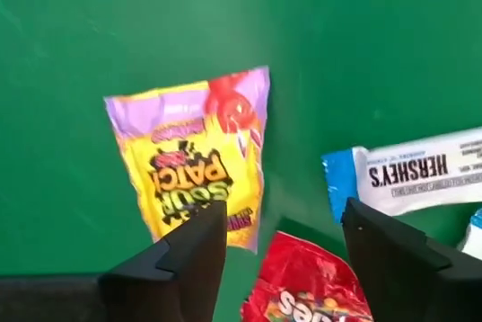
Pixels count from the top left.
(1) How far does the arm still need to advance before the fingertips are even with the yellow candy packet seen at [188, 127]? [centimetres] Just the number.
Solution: 3.0
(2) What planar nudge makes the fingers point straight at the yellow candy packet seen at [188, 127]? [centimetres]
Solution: 4.2 left / 2.5 up
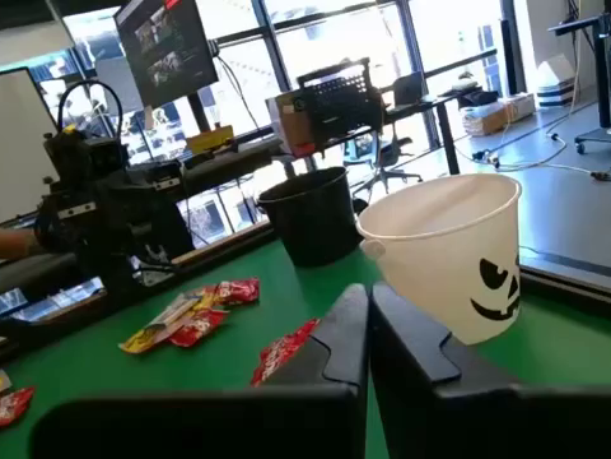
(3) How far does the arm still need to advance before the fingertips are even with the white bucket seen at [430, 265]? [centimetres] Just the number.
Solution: 20.2
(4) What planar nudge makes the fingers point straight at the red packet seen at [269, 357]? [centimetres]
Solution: 7.4 left / 20.7 down
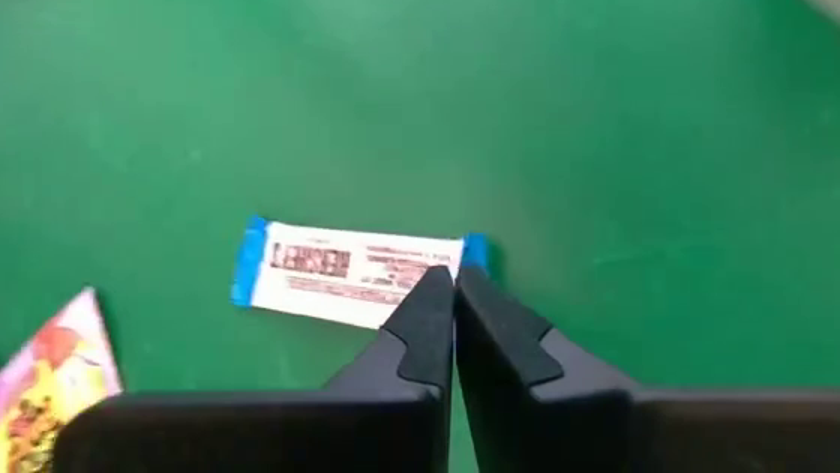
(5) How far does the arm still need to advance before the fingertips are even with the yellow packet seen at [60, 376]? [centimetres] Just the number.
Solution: 5.8
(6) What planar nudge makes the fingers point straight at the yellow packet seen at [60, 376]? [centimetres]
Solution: 14.8 left / 7.5 down
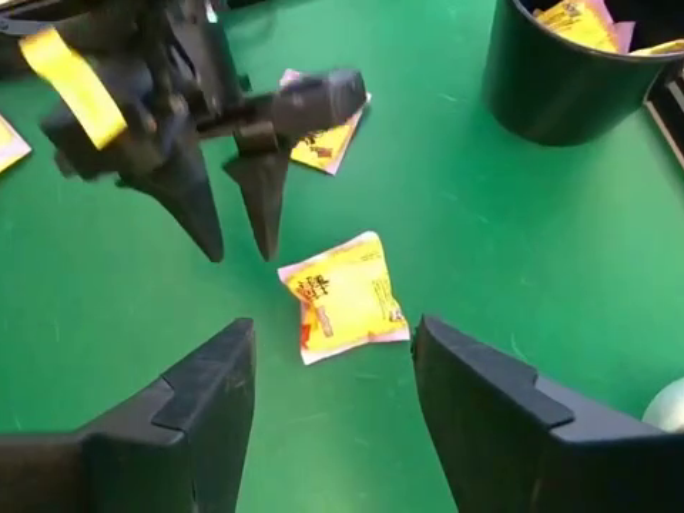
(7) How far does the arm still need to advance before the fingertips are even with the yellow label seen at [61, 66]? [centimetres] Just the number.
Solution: 8.2
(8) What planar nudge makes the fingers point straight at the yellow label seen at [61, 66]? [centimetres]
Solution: 9.4 left / 6.2 up
